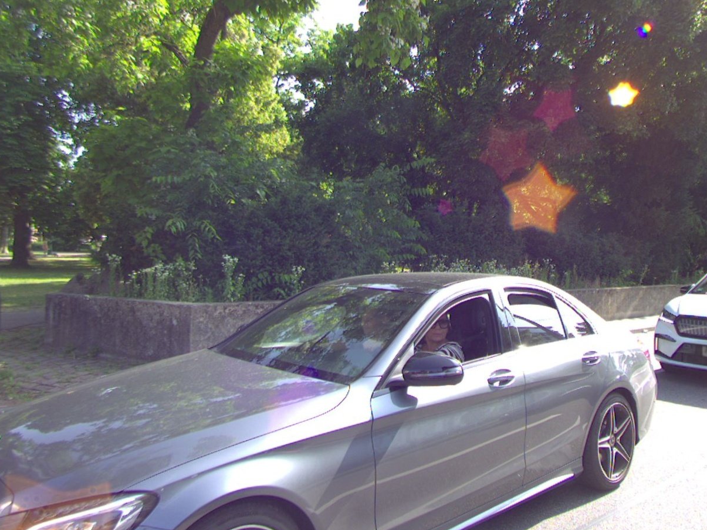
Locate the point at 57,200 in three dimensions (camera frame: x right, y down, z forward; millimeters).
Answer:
(-17380, -3629, 34827)

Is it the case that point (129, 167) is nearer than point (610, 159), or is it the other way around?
point (129, 167)

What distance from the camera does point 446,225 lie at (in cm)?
1283

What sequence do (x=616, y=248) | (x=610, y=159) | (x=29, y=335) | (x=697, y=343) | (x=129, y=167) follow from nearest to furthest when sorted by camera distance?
(x=697, y=343), (x=29, y=335), (x=129, y=167), (x=616, y=248), (x=610, y=159)

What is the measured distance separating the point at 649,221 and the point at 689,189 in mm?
5444

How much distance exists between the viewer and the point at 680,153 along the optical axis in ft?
65.2

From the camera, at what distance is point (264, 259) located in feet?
30.2

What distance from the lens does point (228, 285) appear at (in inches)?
313

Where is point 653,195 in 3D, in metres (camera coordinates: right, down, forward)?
(9.79, -2.19, 18.69)

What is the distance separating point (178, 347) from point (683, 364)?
6593 mm

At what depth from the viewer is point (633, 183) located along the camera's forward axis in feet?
65.1

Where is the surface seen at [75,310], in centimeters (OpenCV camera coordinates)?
(-373, 58, 797)

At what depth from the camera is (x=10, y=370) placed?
21.8 ft

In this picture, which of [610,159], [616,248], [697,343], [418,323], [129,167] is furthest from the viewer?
[610,159]

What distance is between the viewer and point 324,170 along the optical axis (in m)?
22.0

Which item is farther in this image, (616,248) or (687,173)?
(687,173)

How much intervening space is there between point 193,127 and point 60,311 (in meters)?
4.87

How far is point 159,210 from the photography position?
8652 mm

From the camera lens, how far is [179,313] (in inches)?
287

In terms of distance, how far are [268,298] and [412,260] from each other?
5.40 m

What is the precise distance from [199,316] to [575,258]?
11.1 metres

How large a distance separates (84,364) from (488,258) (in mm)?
8711

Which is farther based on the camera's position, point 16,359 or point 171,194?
point 171,194
